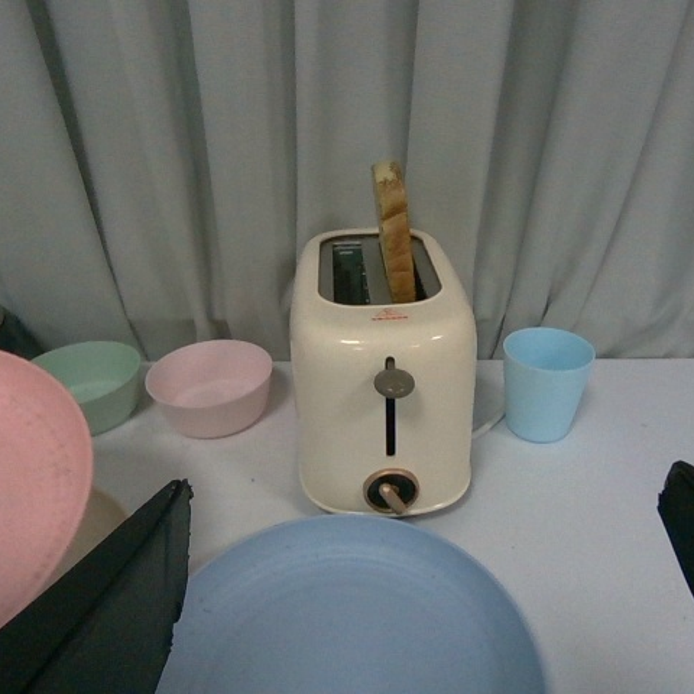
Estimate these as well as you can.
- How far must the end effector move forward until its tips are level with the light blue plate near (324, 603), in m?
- 0.161 m
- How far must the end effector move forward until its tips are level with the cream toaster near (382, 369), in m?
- 0.230 m
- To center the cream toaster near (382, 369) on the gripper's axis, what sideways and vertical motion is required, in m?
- 0.007 m to the right and 0.118 m down
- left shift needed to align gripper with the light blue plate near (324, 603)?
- Yes
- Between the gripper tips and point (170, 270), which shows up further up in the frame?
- Point (170, 270)
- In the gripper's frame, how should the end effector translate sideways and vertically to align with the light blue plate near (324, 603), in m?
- 0.029 m to the left and 0.251 m down
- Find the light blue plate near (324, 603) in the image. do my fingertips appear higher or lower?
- Higher
